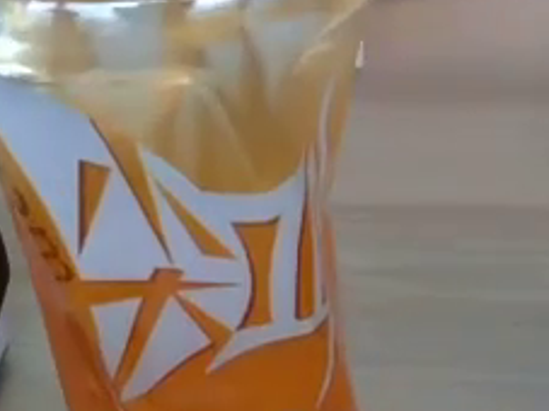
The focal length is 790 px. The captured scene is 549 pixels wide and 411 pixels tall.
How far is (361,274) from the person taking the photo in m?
0.277

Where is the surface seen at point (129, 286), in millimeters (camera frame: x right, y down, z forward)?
(-18, 10, 99)

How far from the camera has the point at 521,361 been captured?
23.9 cm

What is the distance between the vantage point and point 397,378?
0.777ft

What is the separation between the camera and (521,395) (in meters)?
0.228

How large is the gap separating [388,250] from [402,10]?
0.693ft

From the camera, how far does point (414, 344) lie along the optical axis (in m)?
0.248

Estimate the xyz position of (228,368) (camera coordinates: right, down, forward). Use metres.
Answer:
(-0.006, 0.023, 0.110)

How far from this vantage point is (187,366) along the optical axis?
108 mm

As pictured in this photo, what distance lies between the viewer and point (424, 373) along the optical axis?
238 mm

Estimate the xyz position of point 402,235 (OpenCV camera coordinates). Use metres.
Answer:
(0.047, 0.012, 0.293)

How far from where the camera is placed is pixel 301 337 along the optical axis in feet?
0.366

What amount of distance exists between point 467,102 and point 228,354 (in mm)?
285

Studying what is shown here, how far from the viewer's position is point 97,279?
0.099 metres
